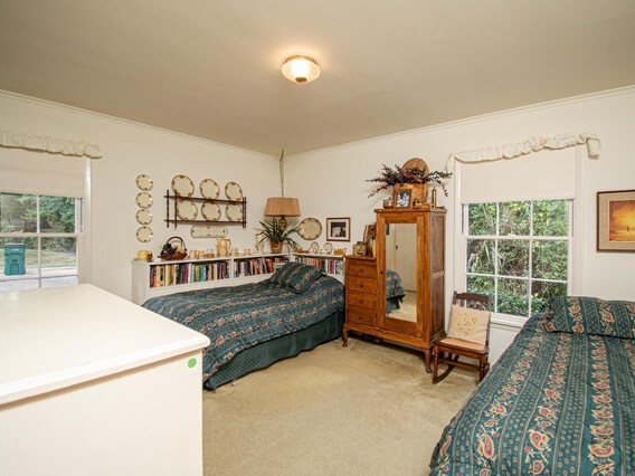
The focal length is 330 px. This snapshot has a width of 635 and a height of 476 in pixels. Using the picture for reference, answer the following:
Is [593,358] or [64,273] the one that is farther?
[64,273]

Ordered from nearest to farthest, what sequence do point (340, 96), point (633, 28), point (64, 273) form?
point (633, 28), point (340, 96), point (64, 273)

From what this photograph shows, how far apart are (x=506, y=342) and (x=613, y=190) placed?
166 centimetres

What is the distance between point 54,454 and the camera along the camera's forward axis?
830mm

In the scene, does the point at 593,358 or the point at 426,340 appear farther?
the point at 426,340

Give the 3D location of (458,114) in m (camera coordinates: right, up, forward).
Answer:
(1.44, 1.26, 3.30)

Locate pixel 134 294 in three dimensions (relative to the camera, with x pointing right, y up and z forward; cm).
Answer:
(-207, -64, 386)

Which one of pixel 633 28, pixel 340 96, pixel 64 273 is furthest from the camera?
pixel 64 273

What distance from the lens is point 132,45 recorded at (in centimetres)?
219

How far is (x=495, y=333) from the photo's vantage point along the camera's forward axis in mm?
3307

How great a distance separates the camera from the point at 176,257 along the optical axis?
4.00 m

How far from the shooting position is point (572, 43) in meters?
2.00

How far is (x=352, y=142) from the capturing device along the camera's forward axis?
14.4ft

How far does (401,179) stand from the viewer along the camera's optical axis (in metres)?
3.52

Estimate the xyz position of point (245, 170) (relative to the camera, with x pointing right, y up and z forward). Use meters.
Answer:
(-1.05, 1.00, 4.93)

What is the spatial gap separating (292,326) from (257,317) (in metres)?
0.41

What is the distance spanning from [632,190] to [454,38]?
2013 millimetres

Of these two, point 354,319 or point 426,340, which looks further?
point 354,319

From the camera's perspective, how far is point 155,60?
7.78ft

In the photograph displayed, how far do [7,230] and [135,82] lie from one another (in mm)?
1913

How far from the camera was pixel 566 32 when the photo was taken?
75.1 inches

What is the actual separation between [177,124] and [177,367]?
3.45 meters

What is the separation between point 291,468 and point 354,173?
3.39 metres
